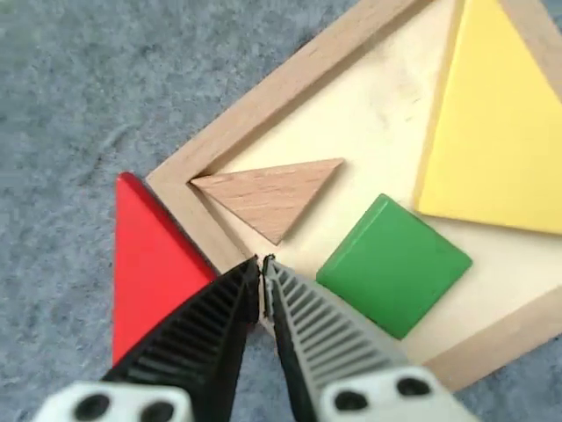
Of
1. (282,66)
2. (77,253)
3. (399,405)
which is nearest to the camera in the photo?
(399,405)

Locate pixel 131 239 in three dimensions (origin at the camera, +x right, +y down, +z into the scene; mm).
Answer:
(-50, 9, 134)

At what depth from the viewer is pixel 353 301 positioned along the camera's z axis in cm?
13.0

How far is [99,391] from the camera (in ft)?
0.241

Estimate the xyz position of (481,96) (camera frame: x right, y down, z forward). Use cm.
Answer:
(5.8, -3.3, 11.4)

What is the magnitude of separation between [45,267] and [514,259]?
0.165 m

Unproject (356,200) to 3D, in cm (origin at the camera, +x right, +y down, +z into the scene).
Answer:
(2.5, -0.4, 13.1)

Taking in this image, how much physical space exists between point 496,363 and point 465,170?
0.218 feet

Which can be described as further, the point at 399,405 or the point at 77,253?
the point at 77,253

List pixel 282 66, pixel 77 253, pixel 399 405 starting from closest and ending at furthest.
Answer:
pixel 399 405, pixel 282 66, pixel 77 253

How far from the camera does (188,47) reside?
127 millimetres

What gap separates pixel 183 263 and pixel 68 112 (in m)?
0.064

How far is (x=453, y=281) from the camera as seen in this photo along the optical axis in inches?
4.93

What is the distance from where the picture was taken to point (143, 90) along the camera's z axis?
0.430 ft

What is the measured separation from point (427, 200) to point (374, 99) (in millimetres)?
35

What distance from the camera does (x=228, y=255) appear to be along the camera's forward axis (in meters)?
0.133

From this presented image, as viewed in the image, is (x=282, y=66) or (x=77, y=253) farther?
(x=77, y=253)

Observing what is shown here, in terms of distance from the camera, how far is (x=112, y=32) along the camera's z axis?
128 mm

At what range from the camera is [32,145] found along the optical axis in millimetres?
139

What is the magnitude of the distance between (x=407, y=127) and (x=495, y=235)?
46 mm

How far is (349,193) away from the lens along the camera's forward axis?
130 millimetres

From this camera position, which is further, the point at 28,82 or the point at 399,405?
the point at 28,82
